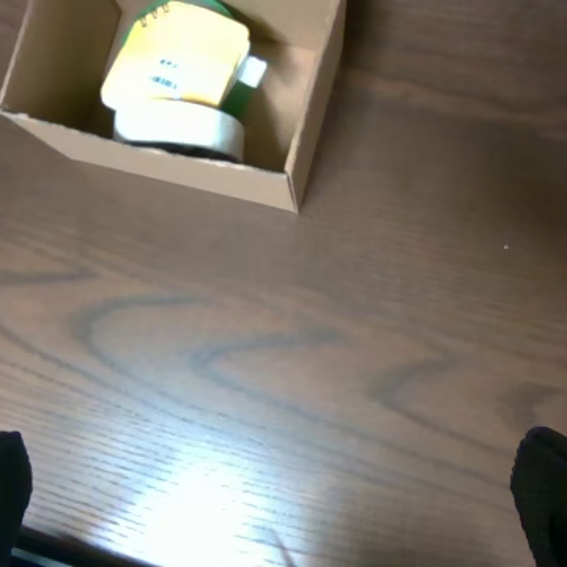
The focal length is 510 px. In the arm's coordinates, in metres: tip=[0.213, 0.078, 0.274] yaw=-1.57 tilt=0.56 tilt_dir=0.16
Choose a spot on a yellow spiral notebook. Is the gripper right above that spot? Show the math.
Yellow spiral notebook: at (183, 54)
Spot straight below the gripper: (309, 377)
Gap right in the image: about -0.070 m
Gap up in the image: about 0.195 m
Image right, in the arm's axes = (cos(yaw), sin(yaw)) = (cos(-1.57), sin(-1.57)) = (0.001, -1.000)
Image up, in the arm's axes = (-sin(yaw), cos(yaw)) = (1.000, 0.001)
Move = gap right * image right + gap up * image up = -0.070 * (0.001, -1.000) + 0.195 * (1.000, 0.001) = (0.195, 0.070) m
Goal = tip + move = (0.213, 0.078) + (0.195, 0.070) = (0.408, 0.148) m
Distance to move = sqrt(0.195^2 + 0.070^2) = 0.207 m
Lined up (within 0.02 m)? 0.207 >= 0.02, so no
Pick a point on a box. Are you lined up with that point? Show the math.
Box: at (74, 29)
Spot straight below the gripper: (309, 377)
Gap right in the image: about -0.164 m
Gap up in the image: about 0.247 m
Image right, in the arm's axes = (cos(yaw), sin(yaw)) = (cos(-1.57), sin(-1.57)) = (0.001, -1.000)
Image up, in the arm's axes = (-sin(yaw), cos(yaw)) = (1.000, 0.001)
Move = gap right * image right + gap up * image up = -0.164 * (0.001, -1.000) + 0.247 * (1.000, 0.001) = (0.247, 0.164) m
Goal = tip + move = (0.213, 0.078) + (0.247, 0.164) = (0.460, 0.242) m
Distance to move = sqrt(0.247^2 + 0.164^2) = 0.296 m
Lined up (within 0.02 m)? 0.296 >= 0.02, so no
